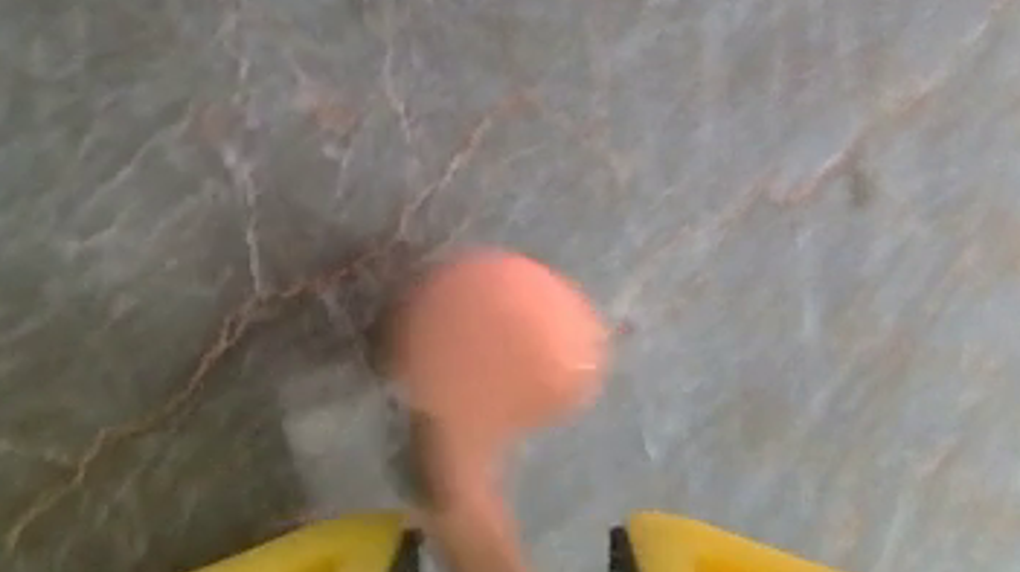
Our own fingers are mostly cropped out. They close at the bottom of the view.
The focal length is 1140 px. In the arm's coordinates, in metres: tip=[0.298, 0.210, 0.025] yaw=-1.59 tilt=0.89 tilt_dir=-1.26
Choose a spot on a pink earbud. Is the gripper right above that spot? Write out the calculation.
Pink earbud: at (495, 349)
Spot straight below the gripper: (449, 531)
Error right in the picture ≈ 0.005 m
Error up in the picture ≈ 0.016 m
Picture right, in the arm's axes = (cos(yaw), sin(yaw)) = (cos(-1.59), sin(-1.59)) = (-0.019, -1.000)
Picture up, in the arm's axes = (-sin(yaw), cos(yaw)) = (1.000, -0.019)
Move = error right * picture right + error up * picture up = 0.005 * (-0.019, -1.000) + 0.016 * (1.000, -0.019) = (0.016, -0.005) m
New position = tip + move = (0.298, 0.210) + (0.016, -0.005) = (0.314, 0.205) m
Length of the move = sqrt(0.016^2 + (-0.005)^2) = 0.017 m
Lined up (within 0.02 m)? 0.017 < 0.02, so yes
